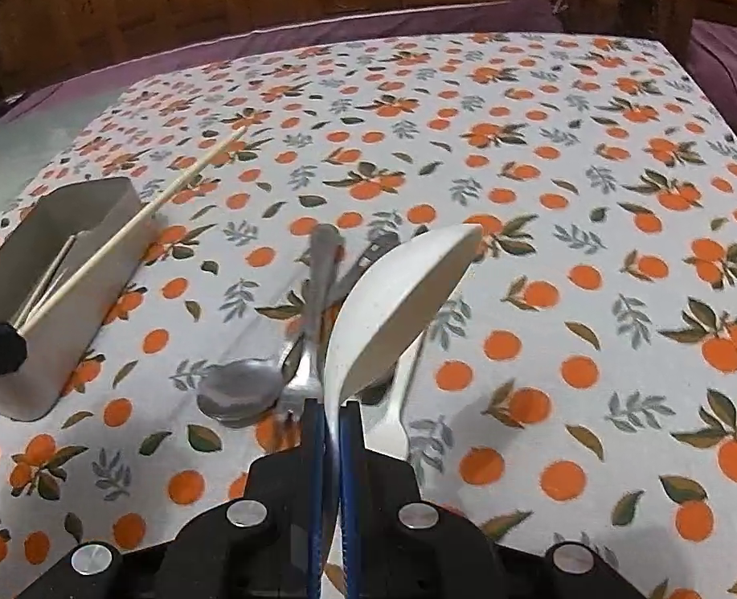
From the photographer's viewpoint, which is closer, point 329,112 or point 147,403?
point 147,403

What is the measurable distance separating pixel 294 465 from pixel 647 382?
0.210m

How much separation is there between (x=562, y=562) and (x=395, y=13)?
4.128 ft

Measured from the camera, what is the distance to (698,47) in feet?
2.258

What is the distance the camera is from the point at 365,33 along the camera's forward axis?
1.009 m

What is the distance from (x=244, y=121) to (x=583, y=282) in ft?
1.333

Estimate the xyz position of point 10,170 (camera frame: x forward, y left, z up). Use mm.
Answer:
(632, 580, 212)

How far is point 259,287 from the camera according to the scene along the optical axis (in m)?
0.325

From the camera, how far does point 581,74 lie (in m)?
0.481

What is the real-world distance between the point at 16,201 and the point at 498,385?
622mm

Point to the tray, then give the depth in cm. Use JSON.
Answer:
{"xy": [69, 332], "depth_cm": 29.5}

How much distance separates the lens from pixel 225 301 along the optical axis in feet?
1.054

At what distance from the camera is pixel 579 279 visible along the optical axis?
0.933 ft

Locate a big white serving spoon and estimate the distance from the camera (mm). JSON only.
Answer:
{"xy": [399, 300], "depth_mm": 126}

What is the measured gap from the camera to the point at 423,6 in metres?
1.122

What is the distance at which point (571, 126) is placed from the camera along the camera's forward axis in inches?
15.94

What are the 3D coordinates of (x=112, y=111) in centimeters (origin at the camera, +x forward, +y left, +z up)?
(66.6, 39.9, 29.9)

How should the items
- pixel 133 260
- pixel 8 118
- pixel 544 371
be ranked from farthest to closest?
pixel 8 118 > pixel 133 260 > pixel 544 371

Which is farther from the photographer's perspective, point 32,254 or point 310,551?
point 32,254
